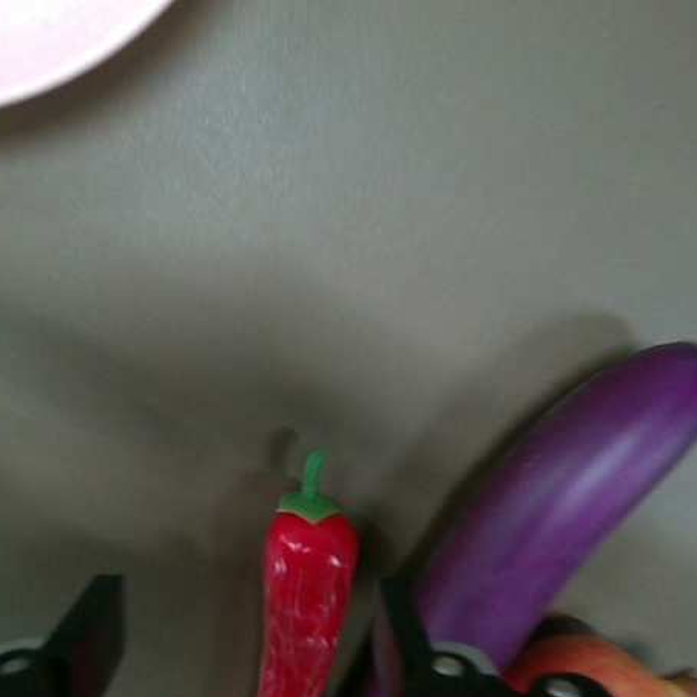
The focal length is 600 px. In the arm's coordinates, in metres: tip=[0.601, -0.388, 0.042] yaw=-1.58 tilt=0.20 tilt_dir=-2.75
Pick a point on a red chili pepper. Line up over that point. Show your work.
Red chili pepper: at (310, 543)
Where the gripper would land: (246, 512)
Offset right in the image ≈ 0.021 m
Offset up in the image ≈ -0.002 m
Image right, in the arm's axes = (cos(yaw), sin(yaw)) = (cos(-1.58), sin(-1.58)) = (-0.009, -1.000)
Image up, in the arm's axes = (-sin(yaw), cos(yaw)) = (1.000, -0.009)
Move = offset right × image right + offset up × image up = 0.021 × (-0.009, -1.000) + (-0.002) × (1.000, -0.009) = (-0.002, -0.021) m
New position = tip + move = (0.601, -0.388) + (-0.002, -0.021) = (0.599, -0.409) m
Length of the move = √((-0.002)² + (-0.021)²) = 0.021 m
Already lined up (within 0.02 m)? 0.021 ≥ 0.02, so no
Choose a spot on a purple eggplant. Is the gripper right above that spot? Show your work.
Purple eggplant: at (602, 447)
Where the gripper would land: (246, 512)
Offset right in the image ≈ 0.113 m
Offset up in the image ≈ 0.030 m
Image right, in the arm's axes = (cos(yaw), sin(yaw)) = (cos(-1.58), sin(-1.58)) = (-0.009, -1.000)
Image up, in the arm's axes = (-sin(yaw), cos(yaw)) = (1.000, -0.009)
Move = offset right × image right + offset up × image up = 0.113 × (-0.009, -1.000) + 0.030 × (1.000, -0.009) = (0.029, -0.113) m
New position = tip + move = (0.601, -0.388) + (0.029, -0.113) = (0.630, -0.501) m
Length of the move = √(0.029² + (-0.113)²) = 0.117 m
Lined up (within 0.02 m)? 0.117 ≥ 0.02, so no
